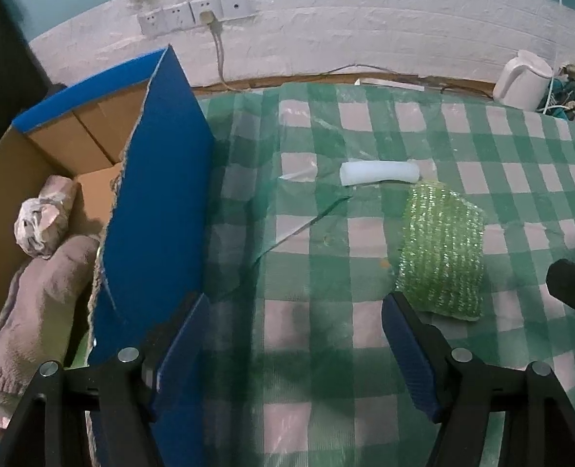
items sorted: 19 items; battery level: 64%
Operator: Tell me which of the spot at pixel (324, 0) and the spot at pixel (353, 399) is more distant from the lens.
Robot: The spot at pixel (324, 0).
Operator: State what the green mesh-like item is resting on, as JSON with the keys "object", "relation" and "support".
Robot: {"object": "green mesh-like item", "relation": "on", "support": "checked tablecloth"}
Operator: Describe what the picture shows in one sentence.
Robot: A dark gripper reaches over a green and white checked cloth holding a green mesh-like item and a small white object, with an open blue-sided box containing cloth-like items on the left.
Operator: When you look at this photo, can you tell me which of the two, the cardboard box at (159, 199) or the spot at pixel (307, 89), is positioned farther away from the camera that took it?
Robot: The spot at pixel (307, 89).
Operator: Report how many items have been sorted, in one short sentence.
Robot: 19 items have been sorted.
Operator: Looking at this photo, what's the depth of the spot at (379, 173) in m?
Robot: 0.239 metres.
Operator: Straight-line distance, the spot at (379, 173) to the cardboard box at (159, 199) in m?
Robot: 0.173 metres.
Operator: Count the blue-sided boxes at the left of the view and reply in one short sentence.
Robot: There is one blue-sided box.
